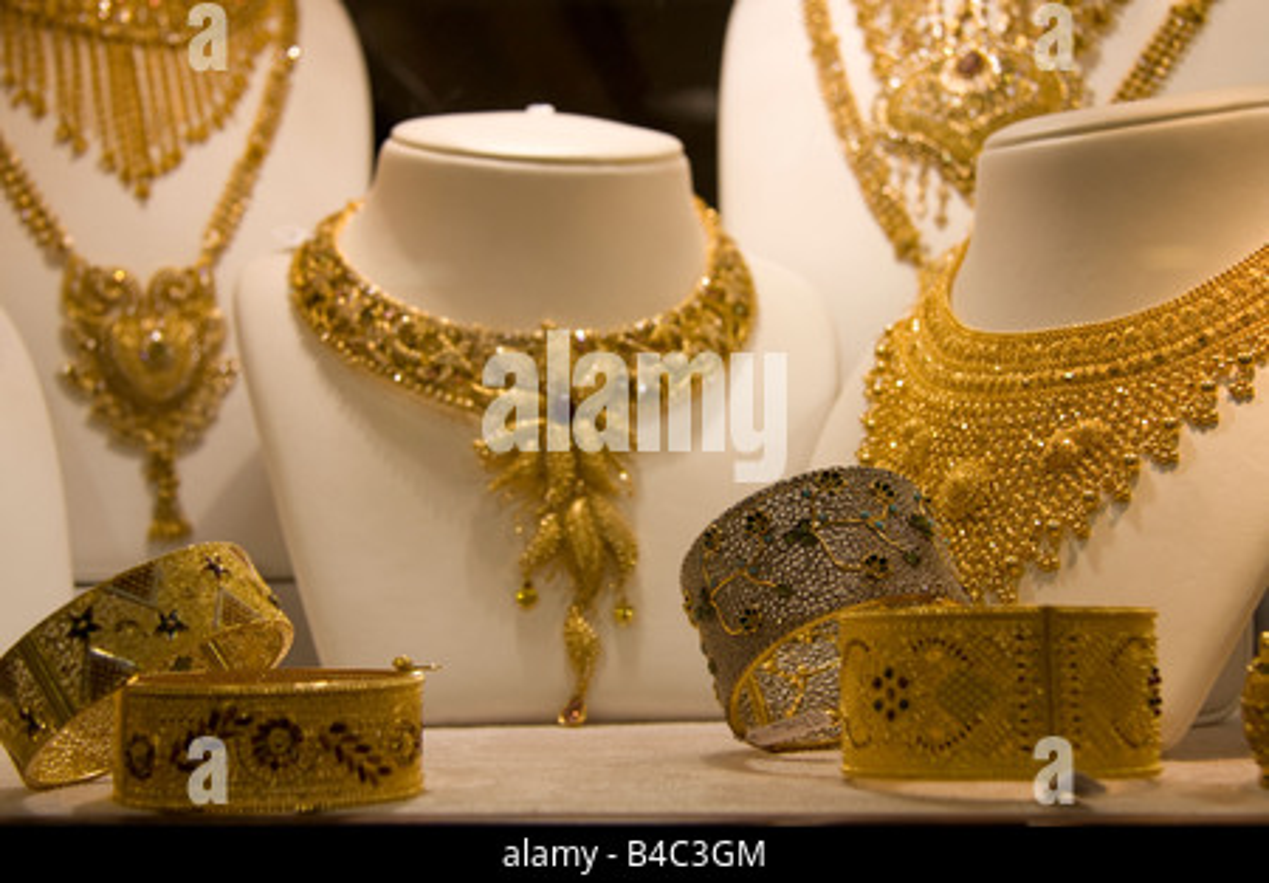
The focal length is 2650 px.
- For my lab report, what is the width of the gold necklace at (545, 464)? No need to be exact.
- Around 144 mm
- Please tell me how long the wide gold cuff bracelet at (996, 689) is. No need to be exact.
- Around 79 mm
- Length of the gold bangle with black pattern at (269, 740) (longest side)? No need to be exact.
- Around 76 mm
